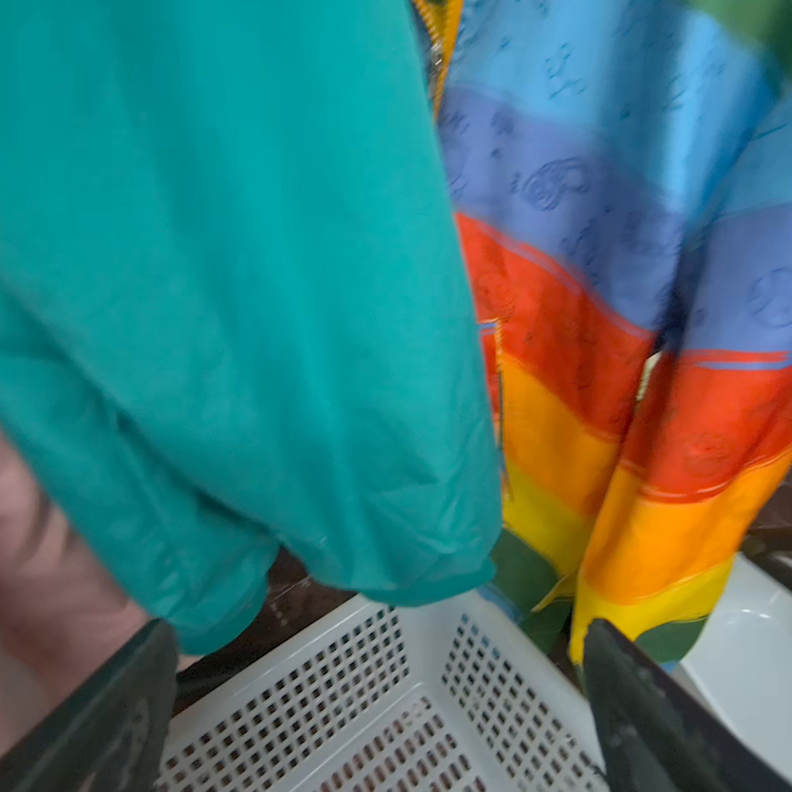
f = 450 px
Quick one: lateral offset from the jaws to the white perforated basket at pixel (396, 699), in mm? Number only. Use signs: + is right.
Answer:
+11
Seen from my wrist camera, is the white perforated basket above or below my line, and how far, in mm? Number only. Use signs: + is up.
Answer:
-292
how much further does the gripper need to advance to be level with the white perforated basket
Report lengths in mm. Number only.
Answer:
161
